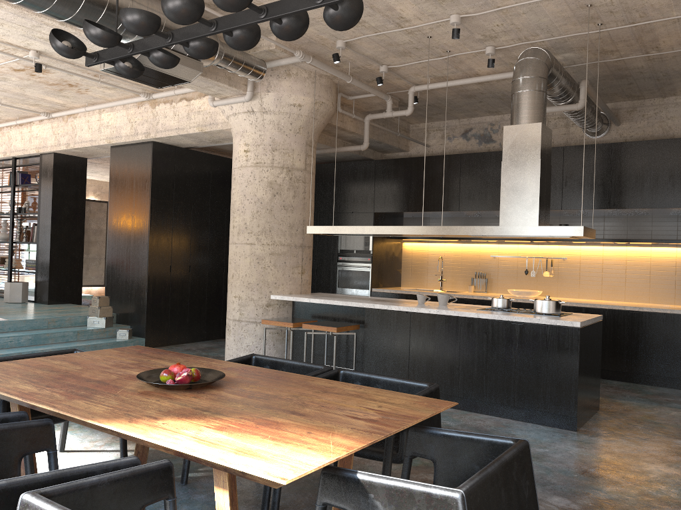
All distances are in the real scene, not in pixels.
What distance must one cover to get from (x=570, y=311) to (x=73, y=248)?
8095 mm

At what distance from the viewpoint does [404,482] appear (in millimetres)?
1881

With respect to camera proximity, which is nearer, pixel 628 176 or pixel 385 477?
pixel 385 477

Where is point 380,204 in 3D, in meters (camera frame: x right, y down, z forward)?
(0.63, -0.81, 9.41)

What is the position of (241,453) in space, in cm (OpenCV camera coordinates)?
(-33, 67, 198)

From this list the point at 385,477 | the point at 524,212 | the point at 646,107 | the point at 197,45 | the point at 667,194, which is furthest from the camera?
the point at 646,107

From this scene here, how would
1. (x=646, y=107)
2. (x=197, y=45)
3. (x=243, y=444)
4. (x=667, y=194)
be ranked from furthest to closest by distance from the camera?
(x=646, y=107) → (x=667, y=194) → (x=197, y=45) → (x=243, y=444)

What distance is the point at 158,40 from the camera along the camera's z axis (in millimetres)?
3087

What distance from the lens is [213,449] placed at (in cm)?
202

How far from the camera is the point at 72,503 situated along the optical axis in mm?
1749

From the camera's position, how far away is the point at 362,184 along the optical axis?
31.5 ft

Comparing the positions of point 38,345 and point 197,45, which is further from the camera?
point 38,345

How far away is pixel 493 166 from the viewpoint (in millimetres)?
8382

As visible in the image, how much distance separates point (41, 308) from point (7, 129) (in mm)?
3621

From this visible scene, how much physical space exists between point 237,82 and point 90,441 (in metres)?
4.20

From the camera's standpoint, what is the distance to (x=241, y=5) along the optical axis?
2525mm

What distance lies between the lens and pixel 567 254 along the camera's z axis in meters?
8.76

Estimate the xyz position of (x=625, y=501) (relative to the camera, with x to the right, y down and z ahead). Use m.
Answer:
(1.74, 1.51, 3.60)

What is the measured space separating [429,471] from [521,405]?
169 cm

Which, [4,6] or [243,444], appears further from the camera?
[4,6]

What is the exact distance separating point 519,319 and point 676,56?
12.1ft

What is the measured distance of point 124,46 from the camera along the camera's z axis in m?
3.17

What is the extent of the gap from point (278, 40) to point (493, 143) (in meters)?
4.39
